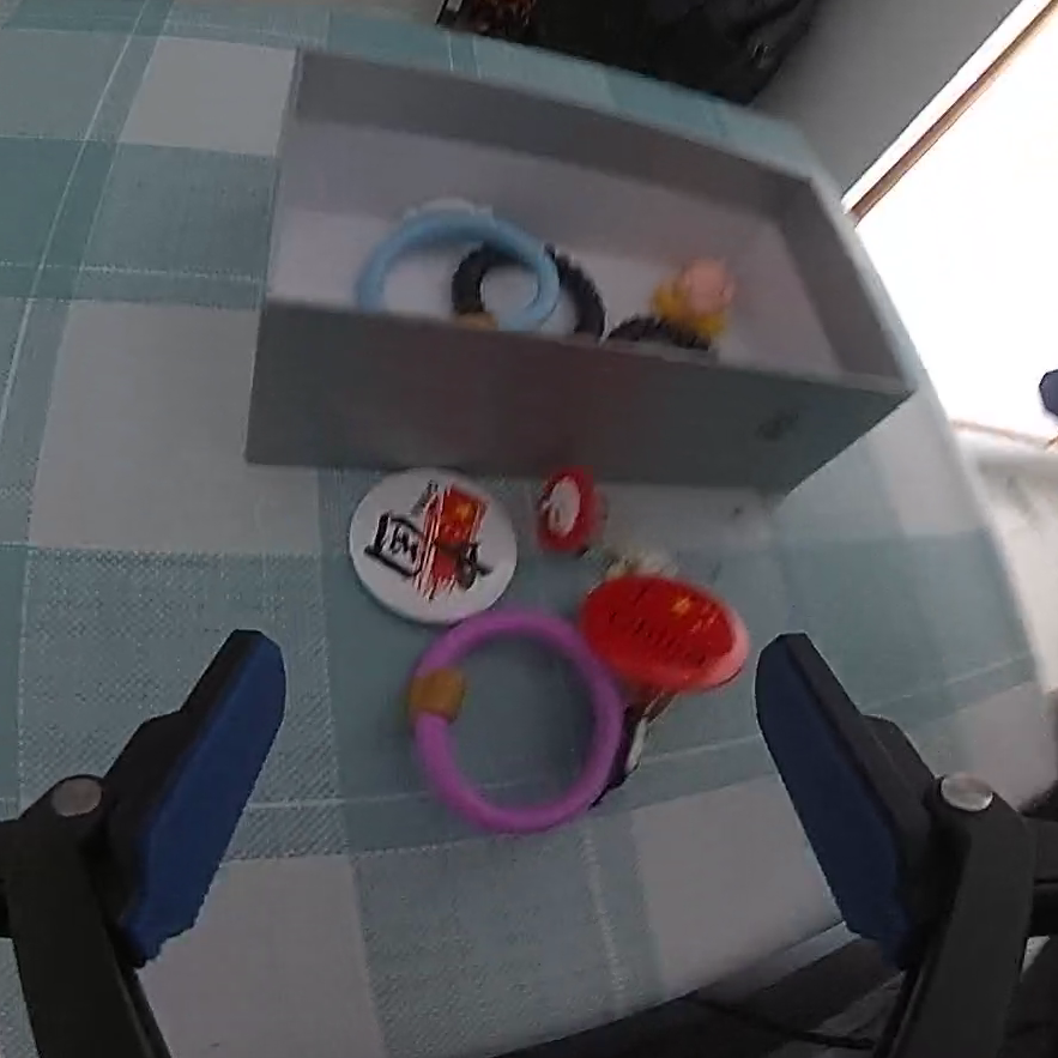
Pushing the white badge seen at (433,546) over toward the red round badge marked China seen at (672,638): left or right, camera view? Right.
If the red round badge marked China were nudged slightly to the left from the camera's view, would the red round badge marked China and the white badge end up closer together or further apart? Closer together.
If a list named the white badge as the bulky one and the grey box seen at (352,390) as the compact one, would the list contain an error? Yes.
Along a one-metre shelf, which could you line up fewer of, end to end: the white badge or the grey box seen at (352,390)? The grey box.
To get the grey box seen at (352,390) more centred, should the arm rotate the camera a bit right? No.
